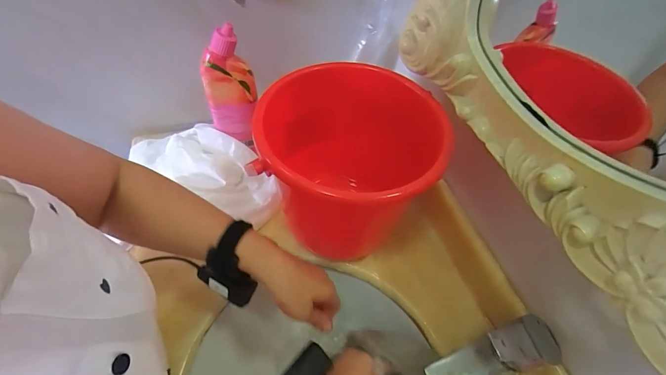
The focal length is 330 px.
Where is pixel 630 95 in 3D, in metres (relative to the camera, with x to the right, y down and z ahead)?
(0.429, -0.133, 0.481)

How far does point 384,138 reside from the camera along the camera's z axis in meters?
0.491

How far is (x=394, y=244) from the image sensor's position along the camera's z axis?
524 millimetres

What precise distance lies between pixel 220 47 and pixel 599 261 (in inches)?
18.83

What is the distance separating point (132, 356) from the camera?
22.1 centimetres

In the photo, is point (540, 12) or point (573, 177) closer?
point (573, 177)

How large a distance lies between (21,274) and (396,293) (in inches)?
16.36

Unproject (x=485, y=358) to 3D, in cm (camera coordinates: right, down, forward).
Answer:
(16.4, 18.3, 35.7)

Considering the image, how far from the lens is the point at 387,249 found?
0.520 metres

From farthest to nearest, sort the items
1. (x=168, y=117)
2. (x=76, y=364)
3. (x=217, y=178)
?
(x=168, y=117), (x=217, y=178), (x=76, y=364)

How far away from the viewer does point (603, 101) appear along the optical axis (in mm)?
499

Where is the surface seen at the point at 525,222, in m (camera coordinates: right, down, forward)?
(0.257, 0.047, 0.446)

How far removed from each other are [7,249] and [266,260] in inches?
8.43

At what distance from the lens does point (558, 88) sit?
51.8 cm

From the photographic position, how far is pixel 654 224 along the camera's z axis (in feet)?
0.752

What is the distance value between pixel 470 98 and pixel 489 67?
40 millimetres

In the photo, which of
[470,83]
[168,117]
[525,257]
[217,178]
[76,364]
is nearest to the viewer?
[76,364]

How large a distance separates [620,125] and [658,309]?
36.8 cm

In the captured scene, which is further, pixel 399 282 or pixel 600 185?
pixel 399 282

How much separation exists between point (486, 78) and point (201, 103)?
51.4cm

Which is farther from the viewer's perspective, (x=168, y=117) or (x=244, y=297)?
(x=168, y=117)

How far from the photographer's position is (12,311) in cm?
17.0

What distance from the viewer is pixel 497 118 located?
0.363m
